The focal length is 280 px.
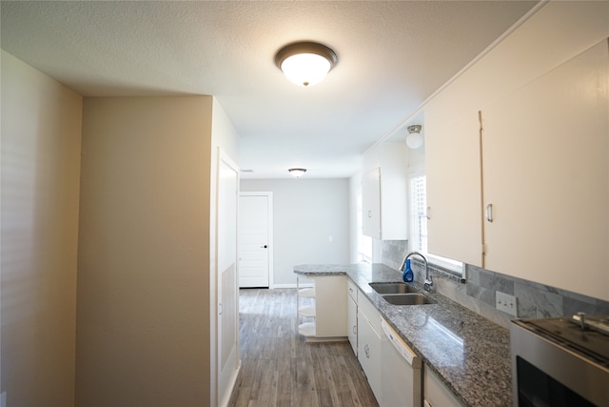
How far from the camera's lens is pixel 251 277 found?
245 inches

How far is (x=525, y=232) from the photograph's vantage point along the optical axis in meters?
1.08

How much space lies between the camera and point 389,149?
3.07 metres

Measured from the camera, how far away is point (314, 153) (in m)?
3.73

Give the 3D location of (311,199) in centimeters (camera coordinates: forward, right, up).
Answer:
(633, 16, 9)

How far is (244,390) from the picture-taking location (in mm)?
2551

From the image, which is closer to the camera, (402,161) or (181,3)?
(181,3)

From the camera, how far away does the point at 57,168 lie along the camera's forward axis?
5.70ft

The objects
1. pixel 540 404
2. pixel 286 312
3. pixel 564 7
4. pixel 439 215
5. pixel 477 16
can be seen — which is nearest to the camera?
pixel 540 404

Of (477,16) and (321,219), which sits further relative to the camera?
(321,219)

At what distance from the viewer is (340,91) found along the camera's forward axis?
5.99ft

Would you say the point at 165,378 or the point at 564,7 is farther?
the point at 165,378

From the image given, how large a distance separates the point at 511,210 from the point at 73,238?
2.51 metres

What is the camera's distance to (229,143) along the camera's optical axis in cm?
246

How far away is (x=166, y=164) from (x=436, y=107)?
6.15 ft

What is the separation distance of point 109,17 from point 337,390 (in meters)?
3.07

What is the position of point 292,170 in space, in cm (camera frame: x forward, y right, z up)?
(473, -20, 57)

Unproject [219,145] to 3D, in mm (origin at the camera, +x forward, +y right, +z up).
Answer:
(2111, -649, 442)

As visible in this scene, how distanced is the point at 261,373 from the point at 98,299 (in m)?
1.73

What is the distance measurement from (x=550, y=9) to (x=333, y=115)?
142 centimetres

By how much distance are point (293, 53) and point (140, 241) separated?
5.08ft

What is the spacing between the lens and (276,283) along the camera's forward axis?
628 cm

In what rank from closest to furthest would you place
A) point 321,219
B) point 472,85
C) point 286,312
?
point 472,85 → point 286,312 → point 321,219
